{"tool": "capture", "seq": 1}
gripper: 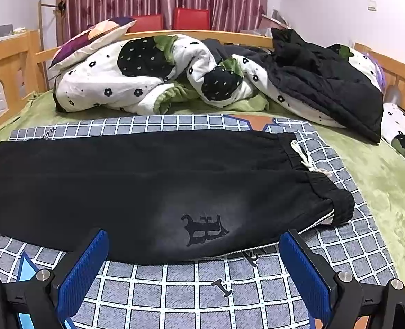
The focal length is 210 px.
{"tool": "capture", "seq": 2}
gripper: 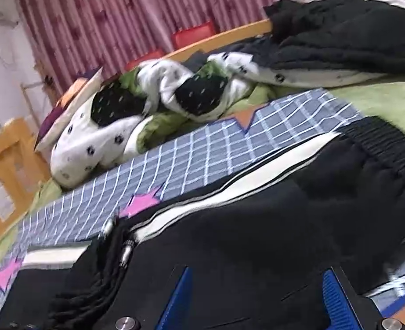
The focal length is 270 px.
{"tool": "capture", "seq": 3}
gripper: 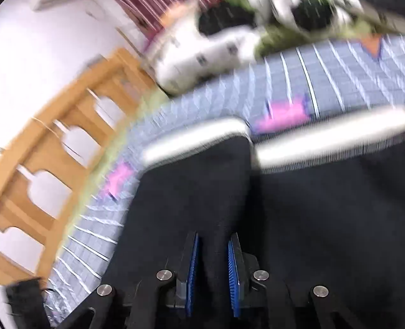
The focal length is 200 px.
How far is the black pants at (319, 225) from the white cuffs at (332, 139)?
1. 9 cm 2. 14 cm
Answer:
1
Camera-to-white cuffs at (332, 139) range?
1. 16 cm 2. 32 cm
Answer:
1
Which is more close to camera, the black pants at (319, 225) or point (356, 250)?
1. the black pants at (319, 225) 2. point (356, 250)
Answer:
2
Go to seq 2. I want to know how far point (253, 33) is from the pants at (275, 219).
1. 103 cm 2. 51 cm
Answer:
1
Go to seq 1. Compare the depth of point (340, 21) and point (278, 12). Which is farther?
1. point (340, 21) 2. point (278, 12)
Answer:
2
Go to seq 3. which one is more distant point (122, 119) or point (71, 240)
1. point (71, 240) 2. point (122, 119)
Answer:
2
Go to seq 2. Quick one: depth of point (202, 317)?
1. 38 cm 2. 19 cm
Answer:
2
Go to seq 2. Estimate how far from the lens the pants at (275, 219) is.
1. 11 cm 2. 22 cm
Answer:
2
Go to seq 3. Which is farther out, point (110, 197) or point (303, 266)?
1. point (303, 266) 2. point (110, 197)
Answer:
2
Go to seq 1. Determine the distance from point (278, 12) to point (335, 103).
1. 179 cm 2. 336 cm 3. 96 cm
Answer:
1
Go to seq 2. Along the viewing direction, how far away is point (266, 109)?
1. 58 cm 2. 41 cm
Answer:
1
